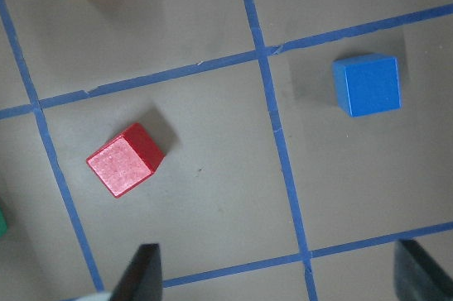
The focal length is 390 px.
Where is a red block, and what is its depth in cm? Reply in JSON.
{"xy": [130, 158], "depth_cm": 37.1}
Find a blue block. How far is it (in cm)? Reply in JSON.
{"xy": [367, 79], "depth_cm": 35.2}
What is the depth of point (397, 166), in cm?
42.4
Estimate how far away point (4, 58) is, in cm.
39.9
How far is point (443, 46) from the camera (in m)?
0.395
